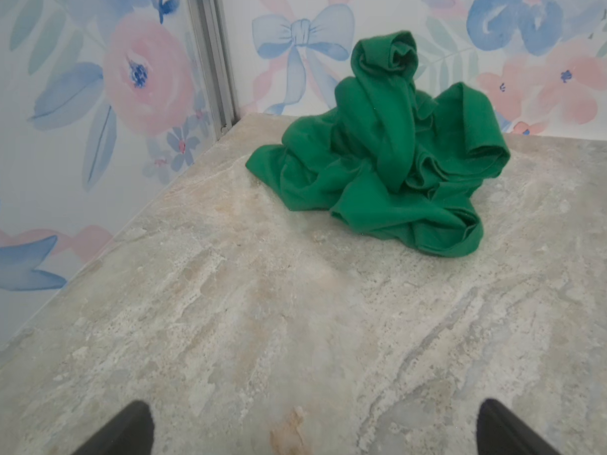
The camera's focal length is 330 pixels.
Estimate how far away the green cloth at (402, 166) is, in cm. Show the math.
Actual size ≈ 15.4 cm
Edge pixels: (337, 105), (480, 240)
Apparent size = sqrt((480 - 337)^2 + (240 - 105)^2) = 197 px
Depth = focal length * actual size / apparent size = 330 * 15.4 / 197 = 25.8 cm
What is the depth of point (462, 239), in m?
0.247
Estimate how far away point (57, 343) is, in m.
0.217
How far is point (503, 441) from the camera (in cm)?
8.0
